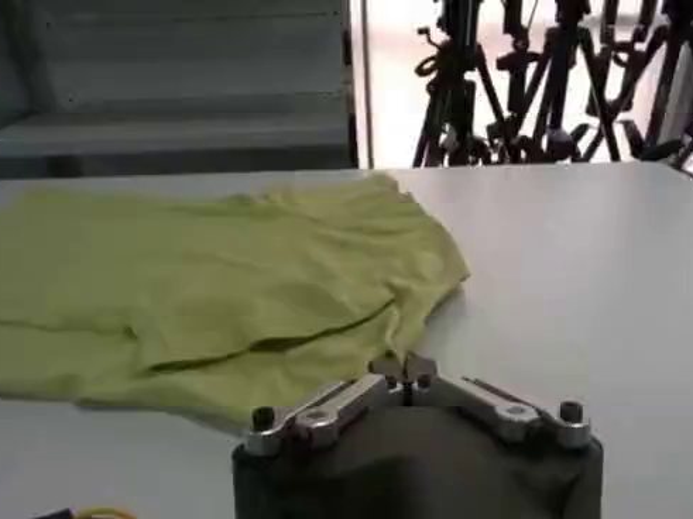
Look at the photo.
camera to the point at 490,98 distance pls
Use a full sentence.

Judging by eye, the point at 490,98 is 113.6 cm from the camera.

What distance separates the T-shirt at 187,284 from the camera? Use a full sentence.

Along the camera's viewing axis, the T-shirt at 187,284 is 38.1 cm out.

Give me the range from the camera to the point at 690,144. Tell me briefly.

The point at 690,144 sits 109.1 cm from the camera.

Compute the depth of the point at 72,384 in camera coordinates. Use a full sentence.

Looking through the camera, the point at 72,384 is about 28.8 cm away.

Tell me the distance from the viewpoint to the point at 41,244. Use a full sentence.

The camera's distance to the point at 41,244 comes out to 46.6 cm.

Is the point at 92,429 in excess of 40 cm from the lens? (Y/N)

N

